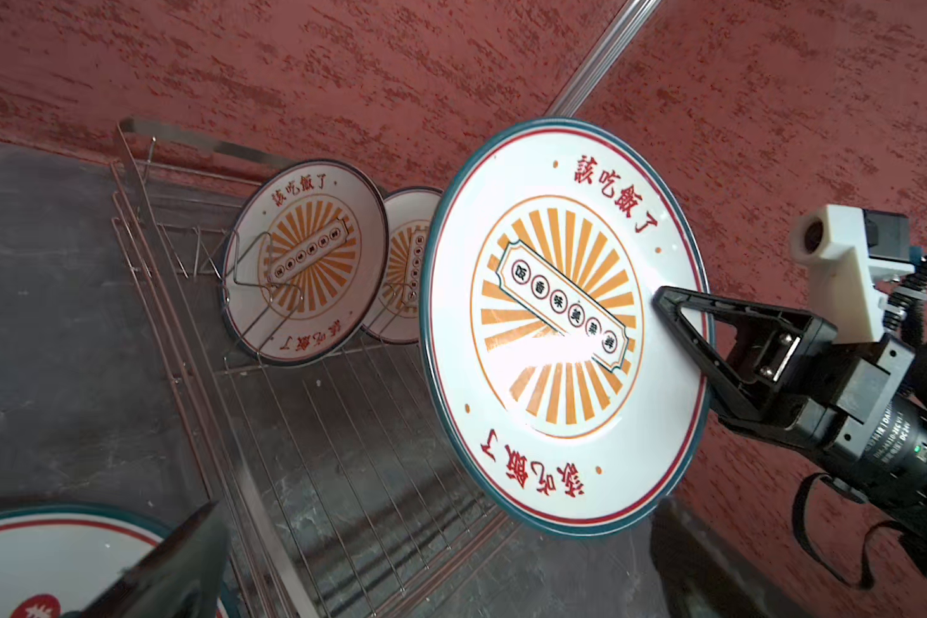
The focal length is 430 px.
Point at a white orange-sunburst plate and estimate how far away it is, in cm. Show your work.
Location: (391, 322)
Edges: (389, 342), (412, 187)
Apparent size = √((412 − 389)² + (342 − 187)²) = 157 px
Real size ≈ 17.6 cm
Distance from the camera = focal length × real size / apparent size = 430 × 17.6 / 157 = 48.2 cm
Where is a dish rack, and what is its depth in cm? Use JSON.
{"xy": [362, 518], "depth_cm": 35.7}
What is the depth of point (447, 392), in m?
0.183
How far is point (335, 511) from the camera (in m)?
0.346
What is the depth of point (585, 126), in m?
0.236
